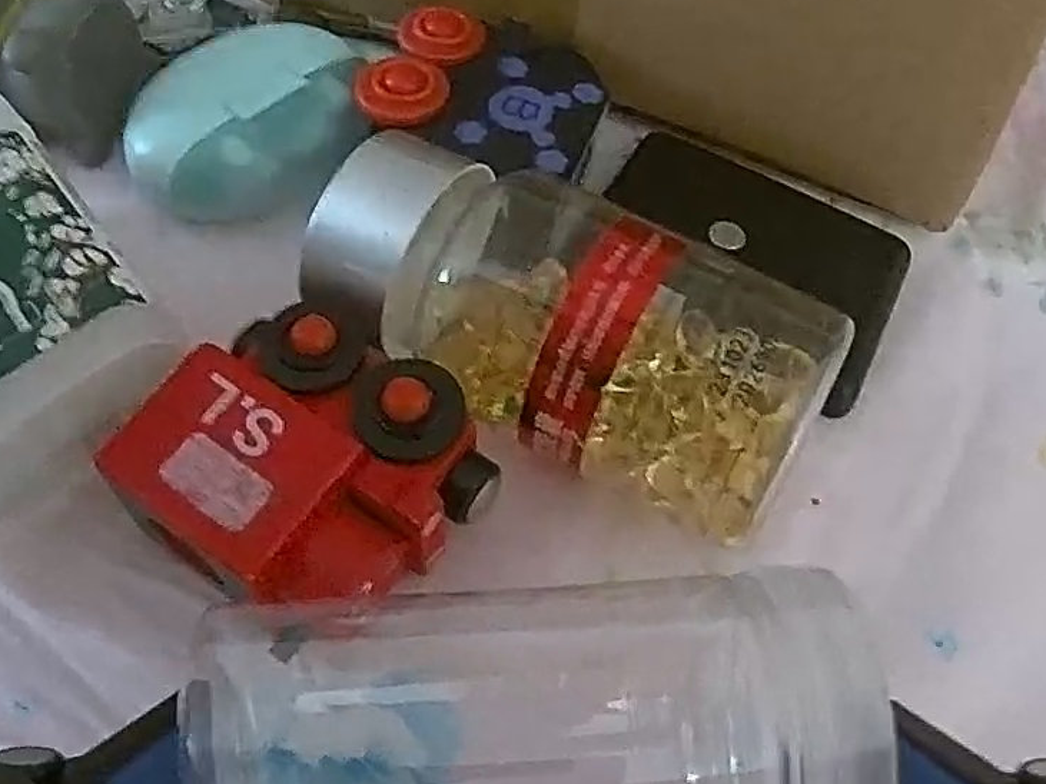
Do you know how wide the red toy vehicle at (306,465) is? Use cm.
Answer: 5 cm
